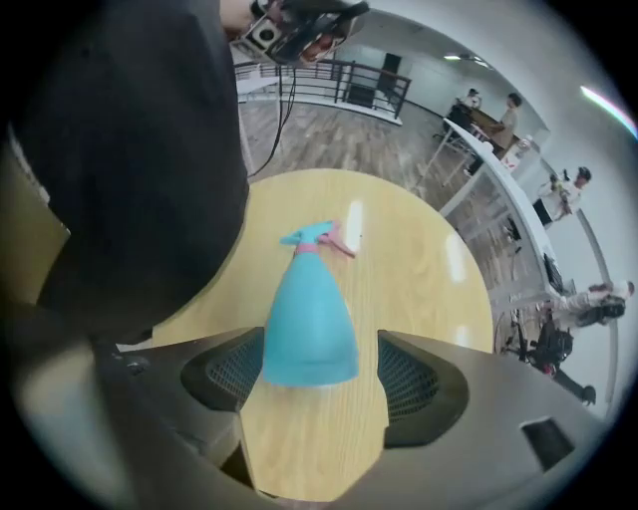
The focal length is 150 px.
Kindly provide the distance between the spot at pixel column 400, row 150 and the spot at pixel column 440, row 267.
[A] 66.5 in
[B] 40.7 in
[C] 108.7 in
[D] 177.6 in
C
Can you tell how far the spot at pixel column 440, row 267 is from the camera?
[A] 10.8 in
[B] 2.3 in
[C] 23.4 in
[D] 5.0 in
A
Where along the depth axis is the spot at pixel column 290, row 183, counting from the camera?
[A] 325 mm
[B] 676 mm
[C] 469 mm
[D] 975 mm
A
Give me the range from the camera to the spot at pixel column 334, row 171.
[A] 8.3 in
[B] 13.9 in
B
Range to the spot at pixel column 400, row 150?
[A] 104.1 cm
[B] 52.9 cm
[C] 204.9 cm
C
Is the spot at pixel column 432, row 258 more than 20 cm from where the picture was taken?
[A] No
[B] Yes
B
